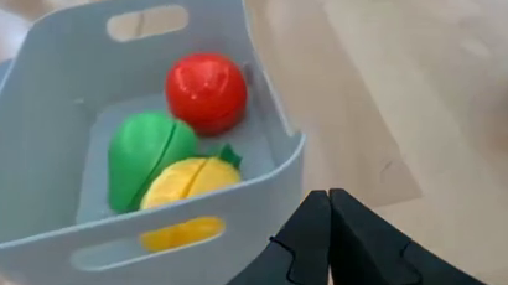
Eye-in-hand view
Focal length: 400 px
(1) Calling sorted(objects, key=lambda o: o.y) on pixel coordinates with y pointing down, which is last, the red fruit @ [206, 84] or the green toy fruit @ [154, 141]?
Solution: the green toy fruit
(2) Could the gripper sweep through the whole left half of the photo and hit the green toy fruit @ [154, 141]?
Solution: yes
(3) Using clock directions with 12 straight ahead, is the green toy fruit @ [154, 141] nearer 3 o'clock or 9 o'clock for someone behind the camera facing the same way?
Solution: 9 o'clock
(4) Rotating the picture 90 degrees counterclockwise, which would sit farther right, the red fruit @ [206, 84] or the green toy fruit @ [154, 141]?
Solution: the green toy fruit
